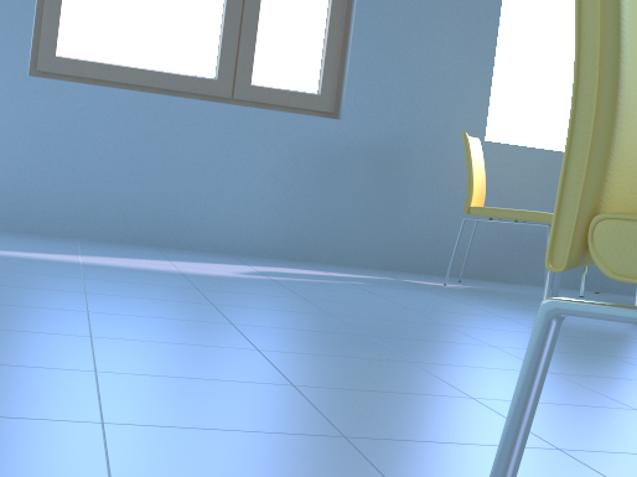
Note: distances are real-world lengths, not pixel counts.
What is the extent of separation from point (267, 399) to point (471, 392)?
0.50m

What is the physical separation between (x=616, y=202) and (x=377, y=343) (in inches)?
80.8

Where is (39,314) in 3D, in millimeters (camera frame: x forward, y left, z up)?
(2566, 639, -173)

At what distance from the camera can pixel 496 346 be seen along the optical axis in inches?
116

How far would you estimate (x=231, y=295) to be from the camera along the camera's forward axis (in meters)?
3.46

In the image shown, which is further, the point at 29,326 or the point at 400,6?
the point at 400,6

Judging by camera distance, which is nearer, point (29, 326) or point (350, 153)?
point (29, 326)

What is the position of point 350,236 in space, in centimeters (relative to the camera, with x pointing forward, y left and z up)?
(543, -16, 1)

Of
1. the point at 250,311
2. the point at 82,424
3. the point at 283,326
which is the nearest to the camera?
the point at 82,424

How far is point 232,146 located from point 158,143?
13.8 inches

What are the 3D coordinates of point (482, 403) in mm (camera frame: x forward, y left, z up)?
(2059, -309, -310)

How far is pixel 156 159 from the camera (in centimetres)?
520

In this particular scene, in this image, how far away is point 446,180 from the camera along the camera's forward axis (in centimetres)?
552

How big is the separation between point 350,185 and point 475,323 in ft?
6.76

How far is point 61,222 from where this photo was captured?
5128 millimetres

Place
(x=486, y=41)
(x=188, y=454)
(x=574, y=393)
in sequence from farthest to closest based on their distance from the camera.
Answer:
(x=486, y=41) → (x=574, y=393) → (x=188, y=454)

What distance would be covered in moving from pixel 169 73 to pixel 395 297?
185cm

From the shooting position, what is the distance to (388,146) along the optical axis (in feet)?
17.9

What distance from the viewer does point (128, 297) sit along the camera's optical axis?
3.08m

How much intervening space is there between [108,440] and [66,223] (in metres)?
3.78

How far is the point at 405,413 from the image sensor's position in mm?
1879

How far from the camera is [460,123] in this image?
18.1 ft

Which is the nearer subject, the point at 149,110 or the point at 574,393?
the point at 574,393
